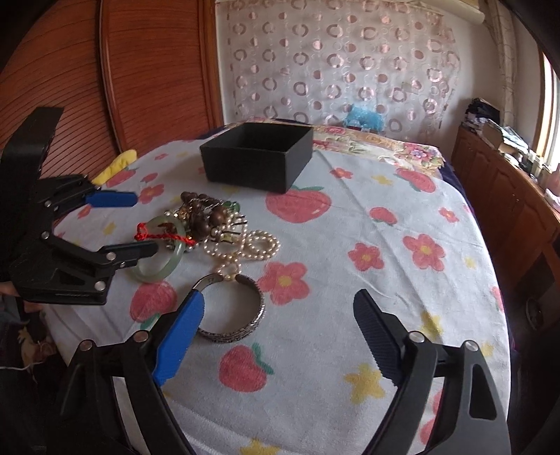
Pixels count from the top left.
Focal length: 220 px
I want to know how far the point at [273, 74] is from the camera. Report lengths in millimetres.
Its depth is about 1675mm.
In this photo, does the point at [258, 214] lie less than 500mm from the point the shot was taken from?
yep
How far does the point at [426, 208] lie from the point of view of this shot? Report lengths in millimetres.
It's 244mm away.
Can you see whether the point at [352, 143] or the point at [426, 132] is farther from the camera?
The point at [426, 132] is the more distant one.
